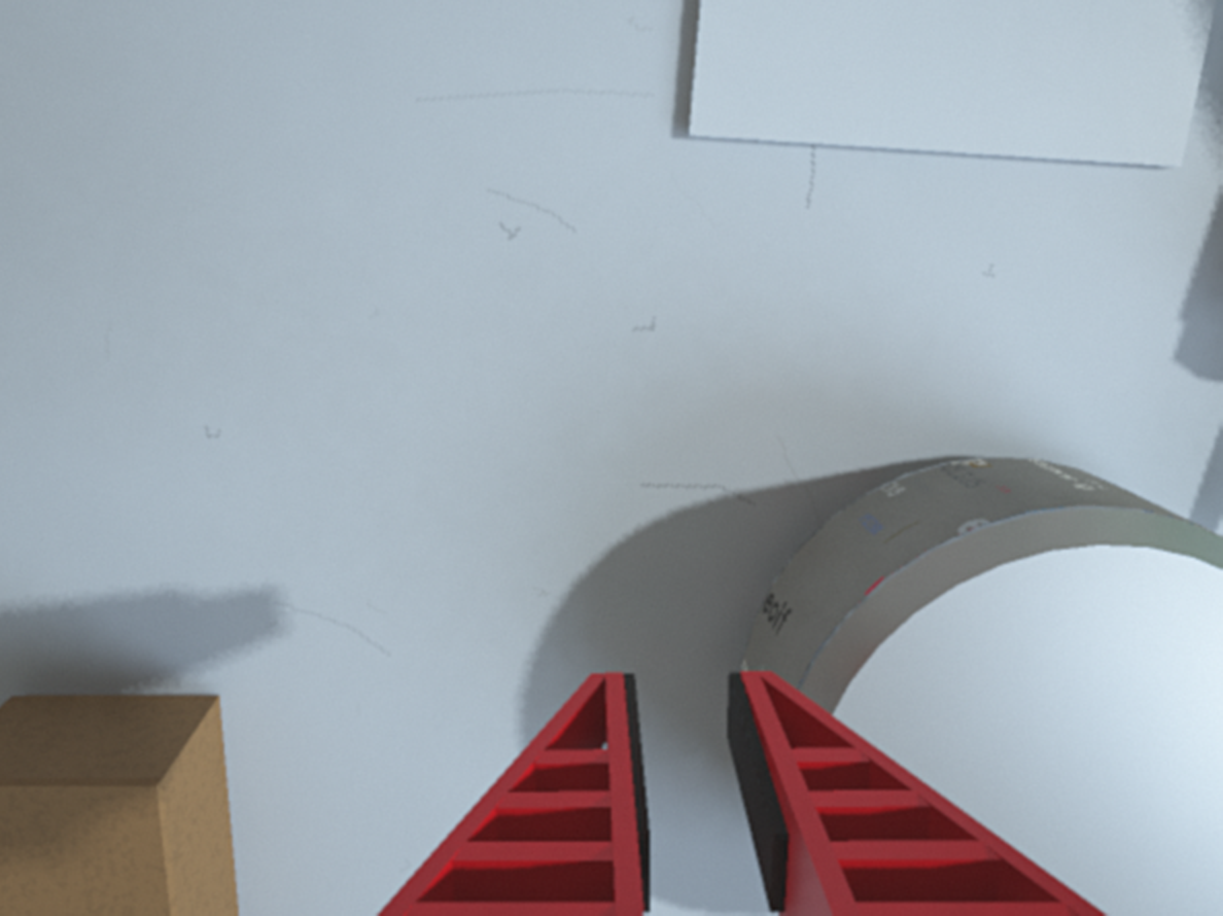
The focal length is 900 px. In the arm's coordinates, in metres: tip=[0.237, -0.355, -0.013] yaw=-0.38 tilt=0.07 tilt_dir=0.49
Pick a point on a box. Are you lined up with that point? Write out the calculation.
Box: at (85, 809)
Going straight down, the gripper lands at: (635, 533)
Gap right in the picture ≈ -0.088 m
Gap up in the picture ≈ -0.033 m
Picture right, in the arm's axes = (cos(yaw), sin(yaw)) = (cos(-0.38), sin(-0.38)) = (0.929, -0.371)
Picture up, in the arm's axes = (-sin(yaw), cos(yaw)) = (0.371, 0.929)
Move = gap right × picture right + gap up × picture up = -0.088 × (0.929, -0.371) + (-0.033) × (0.371, 0.929) = (-0.094, 0.002) m
New position = tip + move = (0.237, -0.355) + (-0.094, 0.002) = (0.143, -0.353) m
Length of the move = √((-0.094)² + 0.002²) = 0.094 m
Lined up (within 0.02 m)? 0.094 ≥ 0.02, so no
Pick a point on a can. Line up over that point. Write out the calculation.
Can: at (1028, 665)
Going straight down, the gripper lands at: (635, 533)
Gap right in the picture ≈ 0.053 m
Gap up in the picture ≈ -0.008 m
Picture right, in the arm's axes = (cos(yaw), sin(yaw)) = (cos(-0.38), sin(-0.38)) = (0.929, -0.371)
Picture up, in the arm's axes = (-sin(yaw), cos(yaw)) = (0.371, 0.929)
Move = gap right × picture right + gap up × picture up = 0.053 × (0.929, -0.371) + (-0.008) × (0.371, 0.929) = (0.046, -0.027) m
New position = tip + move = (0.237, -0.355) + (0.046, -0.027) = (0.283, -0.382) m
Length of the move = √(0.046² + (-0.027)²) = 0.053 m
Already lined up (within 0.02 m)? 0.053 ≥ 0.02, so no
